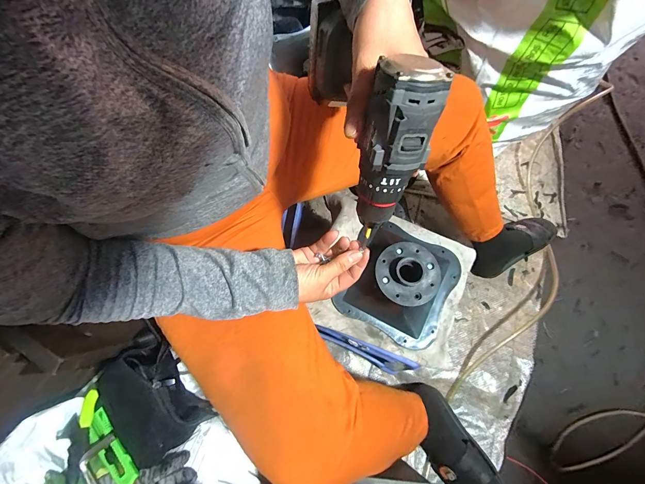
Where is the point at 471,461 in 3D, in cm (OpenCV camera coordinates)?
(30.4, 44.7, 60.0)

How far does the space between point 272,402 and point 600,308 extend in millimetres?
925

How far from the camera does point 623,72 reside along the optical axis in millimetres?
1018

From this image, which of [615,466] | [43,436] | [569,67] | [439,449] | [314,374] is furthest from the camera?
[615,466]

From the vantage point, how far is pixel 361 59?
24.5 cm

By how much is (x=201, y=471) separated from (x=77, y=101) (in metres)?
0.539

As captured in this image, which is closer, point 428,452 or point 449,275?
point 449,275

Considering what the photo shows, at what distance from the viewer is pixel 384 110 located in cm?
22.4

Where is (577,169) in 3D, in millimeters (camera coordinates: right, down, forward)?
(775, -221, 895)

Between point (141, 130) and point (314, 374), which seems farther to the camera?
point (314, 374)

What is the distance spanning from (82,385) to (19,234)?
1.585 ft

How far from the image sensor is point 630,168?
0.911 m

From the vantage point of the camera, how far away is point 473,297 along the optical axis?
759mm

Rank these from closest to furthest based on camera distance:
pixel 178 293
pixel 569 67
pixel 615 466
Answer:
pixel 178 293 → pixel 569 67 → pixel 615 466

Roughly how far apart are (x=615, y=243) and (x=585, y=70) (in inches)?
20.99

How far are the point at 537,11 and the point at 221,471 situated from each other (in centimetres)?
86.0

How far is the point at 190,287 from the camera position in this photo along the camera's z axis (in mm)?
316

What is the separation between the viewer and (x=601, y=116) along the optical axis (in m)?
0.971

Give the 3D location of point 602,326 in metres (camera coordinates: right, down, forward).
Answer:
(0.738, 0.223, 0.776)

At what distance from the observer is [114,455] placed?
0.456 m

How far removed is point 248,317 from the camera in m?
0.352

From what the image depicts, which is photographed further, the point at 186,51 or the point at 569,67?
the point at 569,67

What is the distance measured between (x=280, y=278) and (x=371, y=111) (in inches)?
7.93
